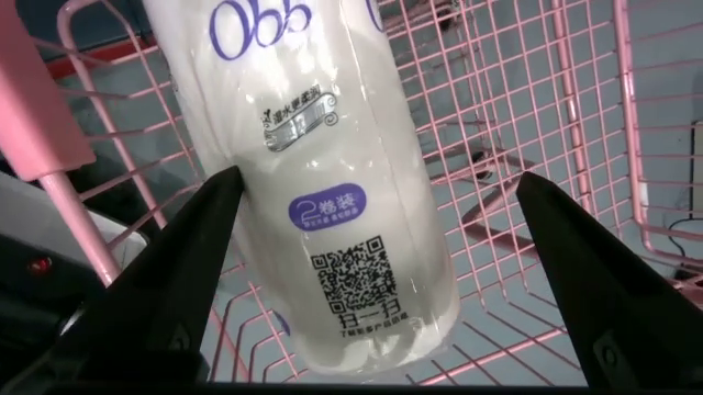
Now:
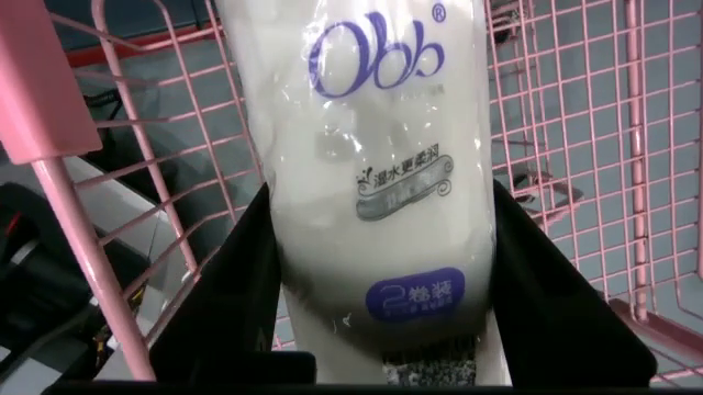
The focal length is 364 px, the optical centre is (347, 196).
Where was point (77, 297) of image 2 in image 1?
[46, 332]
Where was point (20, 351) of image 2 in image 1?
out of view
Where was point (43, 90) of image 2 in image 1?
[40, 108]
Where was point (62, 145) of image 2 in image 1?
[64, 158]
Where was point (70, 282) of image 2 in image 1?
[37, 317]
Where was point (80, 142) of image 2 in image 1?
[78, 155]
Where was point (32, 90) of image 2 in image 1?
[31, 109]
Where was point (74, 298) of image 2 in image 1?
[43, 334]
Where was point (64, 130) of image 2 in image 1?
[63, 144]
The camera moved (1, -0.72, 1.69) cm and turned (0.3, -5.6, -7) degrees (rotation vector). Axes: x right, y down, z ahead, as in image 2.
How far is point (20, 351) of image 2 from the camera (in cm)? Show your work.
Match in image 1: out of view, so can't triangulate
Estimated depth: about 59.9 cm
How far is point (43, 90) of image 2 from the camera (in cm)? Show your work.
Match in image 1: (40, 108)
Lens distortion: small
Corrected for the turn = (40, 108) rotated by (-0.3, 5.6, 7) degrees = (108, 84)
Parallax in x = 108 - 43 = 65 px
Pixels from centre = 108 - 347 = -239 px
Depth = (focal length * move right - pixels from centre * move ahead) / parallax = (364 * 1 - (-239) * 1.69) / 65 = (364 - (-403.91)) / 65 = 767.91 / 65 = 11.8 cm
